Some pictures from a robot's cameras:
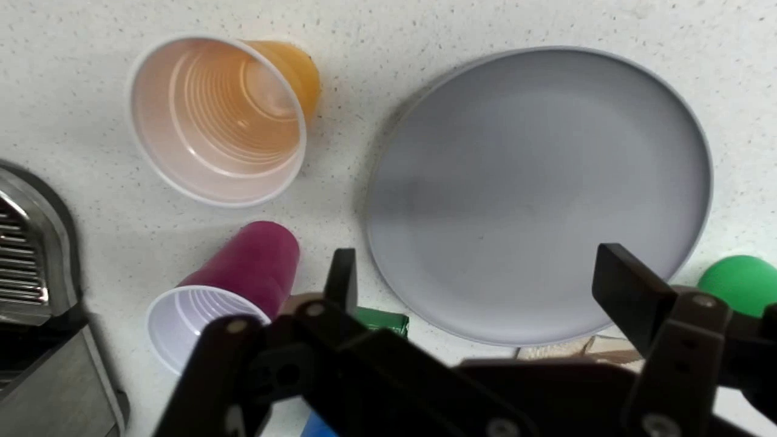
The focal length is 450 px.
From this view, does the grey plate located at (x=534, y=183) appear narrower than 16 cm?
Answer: No
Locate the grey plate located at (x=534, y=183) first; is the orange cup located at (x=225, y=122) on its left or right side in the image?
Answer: Left
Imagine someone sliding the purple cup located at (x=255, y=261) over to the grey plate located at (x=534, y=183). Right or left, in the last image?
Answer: Right
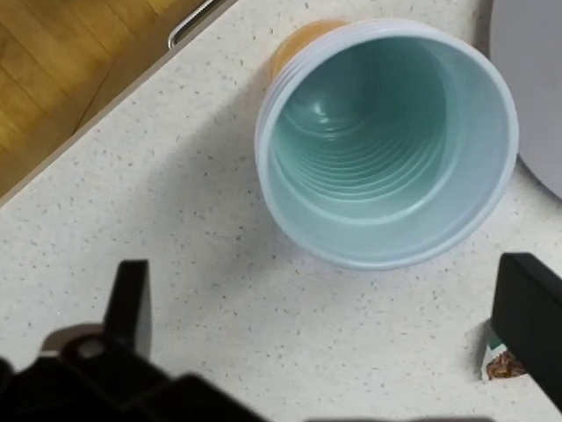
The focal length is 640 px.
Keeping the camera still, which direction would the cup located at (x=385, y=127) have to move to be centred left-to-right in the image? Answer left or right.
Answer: Left
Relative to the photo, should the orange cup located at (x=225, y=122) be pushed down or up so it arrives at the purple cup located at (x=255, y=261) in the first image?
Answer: Down
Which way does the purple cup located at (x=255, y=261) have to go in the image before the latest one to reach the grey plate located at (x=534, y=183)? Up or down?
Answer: Up
